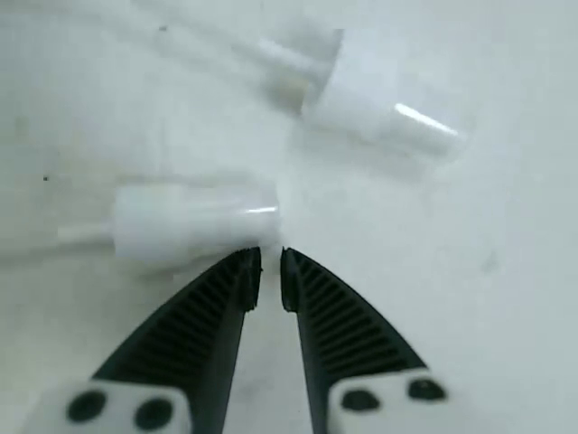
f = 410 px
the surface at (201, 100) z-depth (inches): 4.7
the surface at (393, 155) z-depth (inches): 5.0
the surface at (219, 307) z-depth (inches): 4.1
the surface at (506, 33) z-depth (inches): 4.7
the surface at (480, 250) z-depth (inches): 5.4
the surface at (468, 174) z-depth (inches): 5.1
